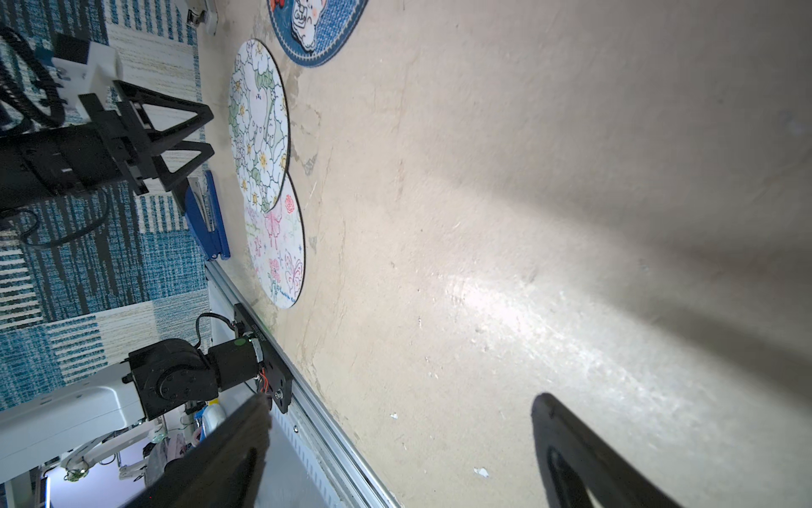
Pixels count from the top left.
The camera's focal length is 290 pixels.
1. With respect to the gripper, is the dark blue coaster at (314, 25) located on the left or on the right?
left
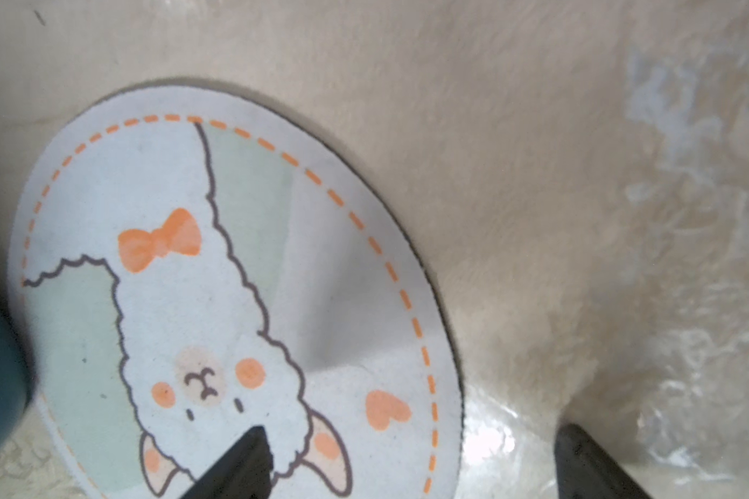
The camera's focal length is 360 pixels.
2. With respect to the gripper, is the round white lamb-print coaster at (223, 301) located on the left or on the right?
left
